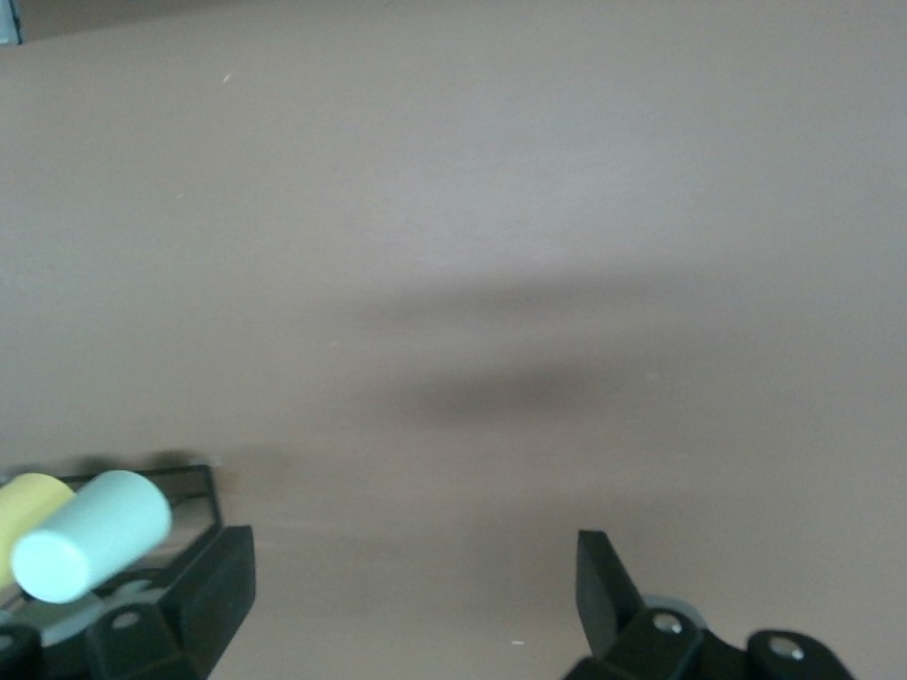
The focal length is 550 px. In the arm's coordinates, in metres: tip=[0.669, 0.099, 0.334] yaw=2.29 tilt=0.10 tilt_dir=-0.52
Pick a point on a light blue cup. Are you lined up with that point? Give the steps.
Light blue cup: at (118, 516)
Going straight down, the gripper lands at: (478, 352)
Error right in the picture ≈ -0.275 m
Error up in the picture ≈ -0.110 m
Picture right, in the arm's axes = (cos(yaw), sin(yaw)) = (cos(2.29), sin(2.29)) = (-0.659, 0.752)
Picture up, in the arm's axes = (-sin(yaw), cos(yaw)) = (-0.752, -0.659)
Move = error right × picture right + error up × picture up = -0.275 × (-0.659, 0.752) + (-0.110) × (-0.752, -0.659) = (0.264, -0.134) m
Target = tip + move = (0.669, 0.099) + (0.264, -0.134) = (0.933, -0.035) m
Distance to move = √(0.264² + (-0.134)²) = 0.296 m
Lined up (within 0.02 m)? 0.296 ≥ 0.02, so no
